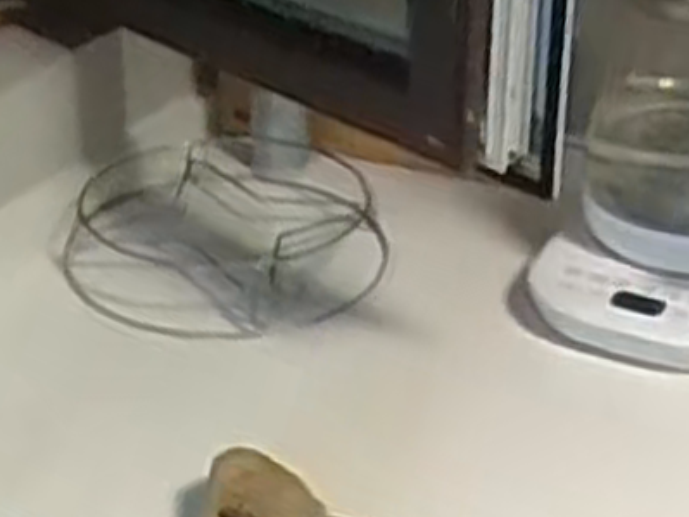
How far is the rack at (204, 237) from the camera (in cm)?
98.0
